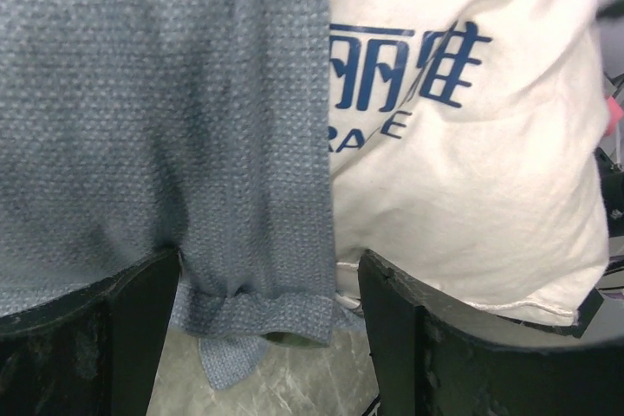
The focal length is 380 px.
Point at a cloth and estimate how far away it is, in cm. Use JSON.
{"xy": [468, 107], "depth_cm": 10.6}
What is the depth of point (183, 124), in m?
0.102
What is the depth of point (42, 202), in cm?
10.8
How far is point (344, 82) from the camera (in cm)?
10.2
